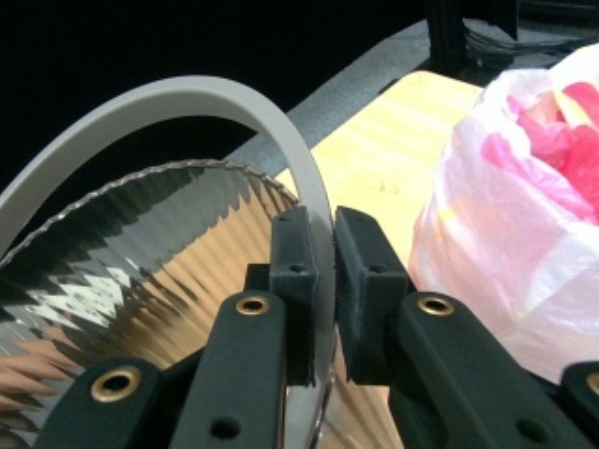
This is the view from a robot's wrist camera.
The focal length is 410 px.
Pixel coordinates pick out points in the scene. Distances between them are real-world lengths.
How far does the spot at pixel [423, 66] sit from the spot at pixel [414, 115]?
104.4 cm
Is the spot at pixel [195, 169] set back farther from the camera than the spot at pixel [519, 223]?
Yes
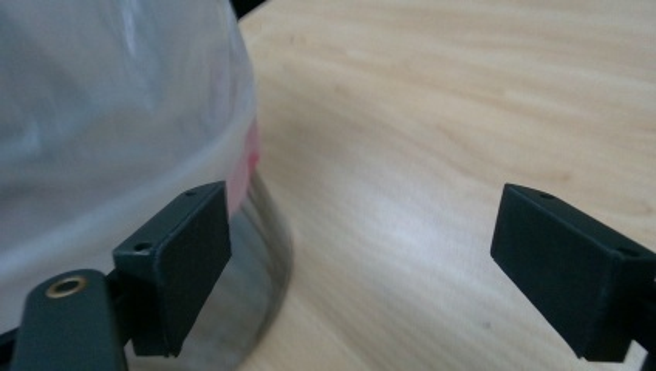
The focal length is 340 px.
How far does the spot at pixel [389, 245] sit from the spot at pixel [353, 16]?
32.9 cm
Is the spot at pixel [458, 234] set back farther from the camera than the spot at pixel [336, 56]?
No
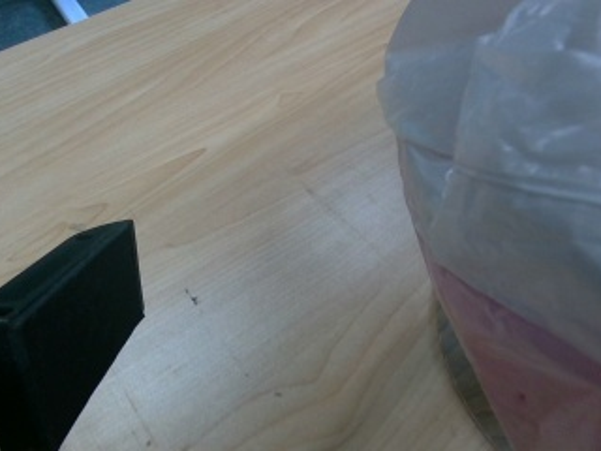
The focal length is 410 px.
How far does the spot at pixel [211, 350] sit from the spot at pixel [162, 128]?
16.2 cm
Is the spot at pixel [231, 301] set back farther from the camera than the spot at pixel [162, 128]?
No
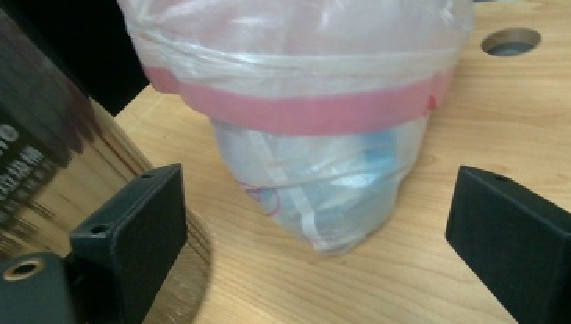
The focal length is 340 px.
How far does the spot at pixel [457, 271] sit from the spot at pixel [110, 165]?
23.1 cm
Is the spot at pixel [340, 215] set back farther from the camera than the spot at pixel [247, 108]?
Yes
